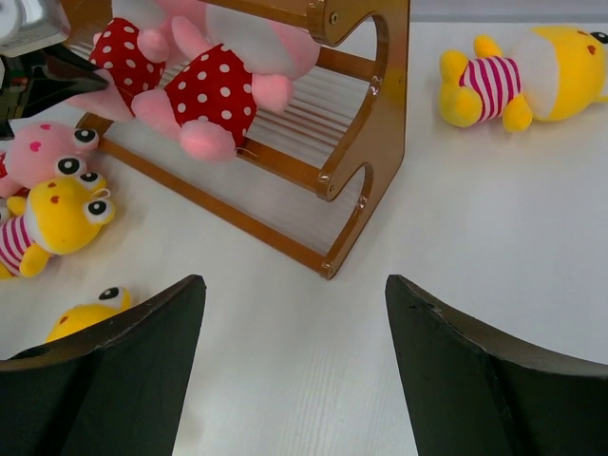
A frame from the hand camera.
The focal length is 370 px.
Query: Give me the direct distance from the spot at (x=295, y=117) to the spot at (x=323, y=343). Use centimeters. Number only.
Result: 32.2
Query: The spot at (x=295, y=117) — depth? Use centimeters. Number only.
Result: 54.7
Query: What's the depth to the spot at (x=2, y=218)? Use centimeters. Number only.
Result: 53.7
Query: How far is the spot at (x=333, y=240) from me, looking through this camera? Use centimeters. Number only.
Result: 46.4
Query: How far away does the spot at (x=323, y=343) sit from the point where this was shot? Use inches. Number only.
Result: 16.6
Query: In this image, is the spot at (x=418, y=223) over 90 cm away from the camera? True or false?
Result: false
